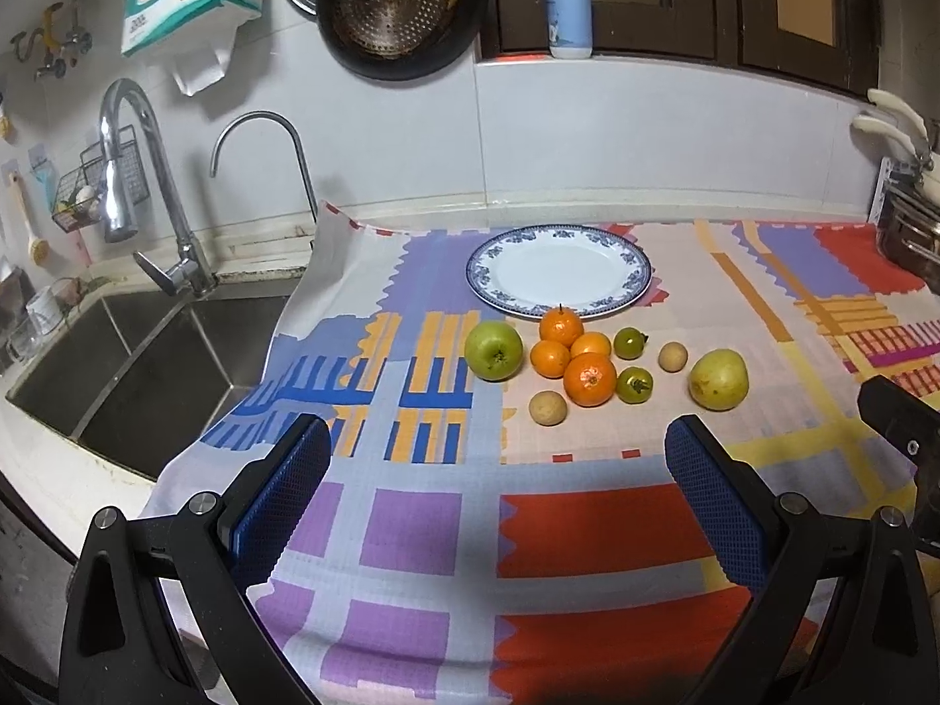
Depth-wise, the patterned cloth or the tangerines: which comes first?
The patterned cloth

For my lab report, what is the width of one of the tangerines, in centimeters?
4.0 cm

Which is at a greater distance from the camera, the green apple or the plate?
The plate

